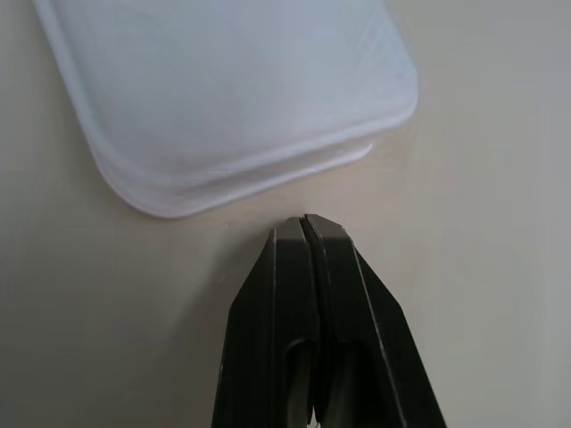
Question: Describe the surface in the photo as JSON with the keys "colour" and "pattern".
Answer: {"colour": "beige-grey", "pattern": "plain"}

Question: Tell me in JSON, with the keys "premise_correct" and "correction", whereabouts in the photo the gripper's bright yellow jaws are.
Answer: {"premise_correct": false, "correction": "The gripper's jaws are black, not bright yellow, and they come in from the bottom of the photo."}

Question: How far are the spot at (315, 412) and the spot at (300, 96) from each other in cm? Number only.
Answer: 7

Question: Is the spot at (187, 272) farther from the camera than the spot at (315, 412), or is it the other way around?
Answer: spot at (187, 272)

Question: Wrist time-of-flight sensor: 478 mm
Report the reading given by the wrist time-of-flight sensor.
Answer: The wrist time-of-flight sensor reads 478 mm.

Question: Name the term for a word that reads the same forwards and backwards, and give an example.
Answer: Such a word is called a palindrome, and "level" is an example.

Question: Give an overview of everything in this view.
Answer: A white, rounded-corner object that looks like a lidded plastic container lies on a plain, pale surface, cut off by the top edge of the photo. The dark jaws of the gripper reach up from the bottom, with their tips close together just below it. The picture is a little blurry, and nothing else stands out on the surface.

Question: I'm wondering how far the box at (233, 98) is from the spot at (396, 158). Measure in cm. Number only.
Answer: 6

